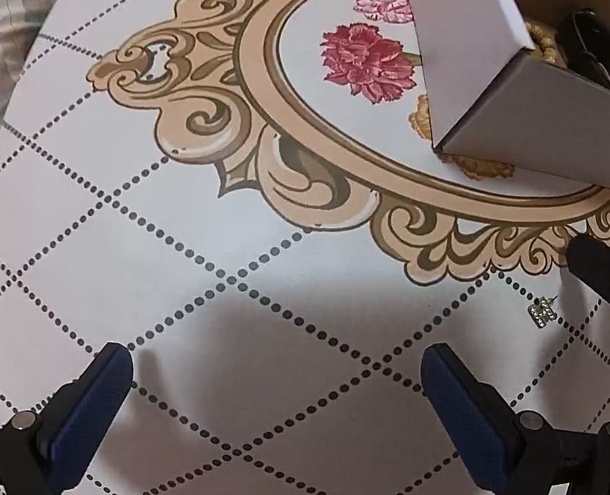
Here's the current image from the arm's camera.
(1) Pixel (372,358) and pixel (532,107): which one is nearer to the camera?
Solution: Pixel (532,107) is in front.
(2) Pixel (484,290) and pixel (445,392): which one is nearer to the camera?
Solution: Pixel (445,392) is in front.
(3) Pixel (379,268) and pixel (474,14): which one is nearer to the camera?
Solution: Pixel (474,14) is in front.
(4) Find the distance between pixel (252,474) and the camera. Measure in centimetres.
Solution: It's 11.7 cm away.
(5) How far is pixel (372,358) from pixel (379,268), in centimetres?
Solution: Around 3.4 cm, point to point.
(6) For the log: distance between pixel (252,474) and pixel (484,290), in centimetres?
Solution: Approximately 11.8 cm.
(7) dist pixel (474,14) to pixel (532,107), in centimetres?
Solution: That's roughly 3.7 cm.
